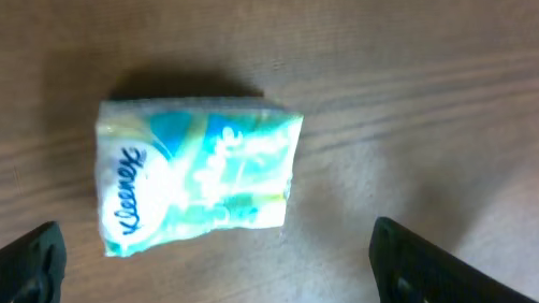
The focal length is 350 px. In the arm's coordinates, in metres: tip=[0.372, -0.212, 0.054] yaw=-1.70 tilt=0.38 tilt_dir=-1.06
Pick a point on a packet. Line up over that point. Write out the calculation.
Packet: pixel (193, 169)
Where the gripper would land: (188, 188)
Gap right in the image ≈ 0.002 m
Gap up in the image ≈ 0.007 m
Image right, in the arm's axes = (cos(yaw), sin(yaw)) = (cos(-1.70), sin(-1.70)) = (-0.129, -0.992)
Image up, in the arm's axes = (-sin(yaw), cos(yaw)) = (0.992, -0.129)
Move = gap right × image right + gap up × image up = 0.002 × (-0.129, -0.992) + 0.007 × (0.992, -0.129) = (0.007, -0.003) m
Target = tip + move = (0.372, -0.212) + (0.007, -0.003) = (0.379, -0.215) m
Distance to move = √(0.007² + (-0.003)²) = 0.008 m
Lined up before moving (within 0.02 m)? 0.008 < 0.02, so yes
